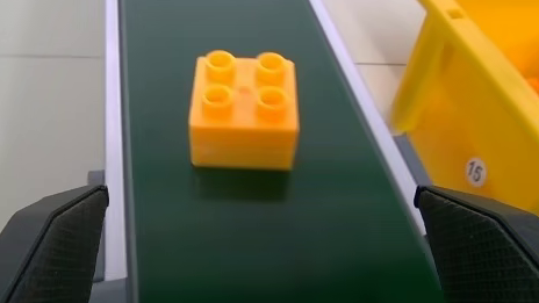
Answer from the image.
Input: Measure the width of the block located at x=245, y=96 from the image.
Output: ~3 cm.
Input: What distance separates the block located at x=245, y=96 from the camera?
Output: ~13 cm.
